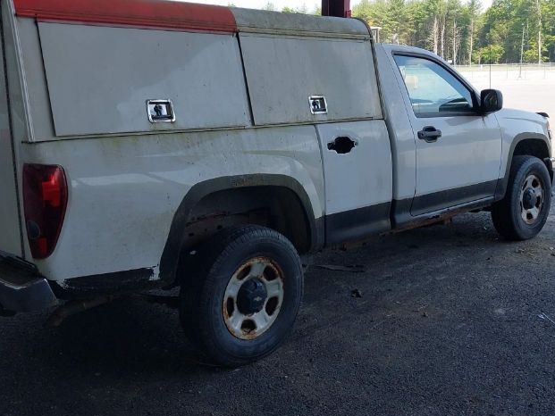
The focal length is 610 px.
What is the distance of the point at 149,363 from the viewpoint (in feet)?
12.3

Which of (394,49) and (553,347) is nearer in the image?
(553,347)

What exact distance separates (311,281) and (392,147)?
1406 mm

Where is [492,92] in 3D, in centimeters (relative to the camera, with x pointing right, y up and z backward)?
(187, 101, -529)

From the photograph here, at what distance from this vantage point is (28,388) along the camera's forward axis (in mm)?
3447

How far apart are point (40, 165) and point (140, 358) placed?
150cm

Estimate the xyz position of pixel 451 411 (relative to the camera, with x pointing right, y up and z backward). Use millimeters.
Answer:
(885, -1032, -3163)

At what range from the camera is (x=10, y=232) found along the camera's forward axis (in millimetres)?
3222

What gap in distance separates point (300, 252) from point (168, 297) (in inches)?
37.7

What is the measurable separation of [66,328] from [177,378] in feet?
3.84

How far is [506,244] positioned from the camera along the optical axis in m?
6.18

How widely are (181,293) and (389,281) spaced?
2.24 meters

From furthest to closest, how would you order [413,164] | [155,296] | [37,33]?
[413,164] > [155,296] > [37,33]

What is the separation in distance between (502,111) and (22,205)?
4474mm

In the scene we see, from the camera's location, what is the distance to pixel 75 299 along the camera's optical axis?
3195mm

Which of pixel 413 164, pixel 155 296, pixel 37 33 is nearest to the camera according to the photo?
pixel 37 33

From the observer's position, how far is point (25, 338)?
13.5ft

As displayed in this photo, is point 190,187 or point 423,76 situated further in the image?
point 423,76

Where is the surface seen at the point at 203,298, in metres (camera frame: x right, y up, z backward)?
(-0.41, -0.50, -3.40)

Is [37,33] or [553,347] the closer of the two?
[37,33]

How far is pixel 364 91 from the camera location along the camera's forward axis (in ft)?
14.4

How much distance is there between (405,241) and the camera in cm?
643

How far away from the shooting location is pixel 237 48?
3666 mm
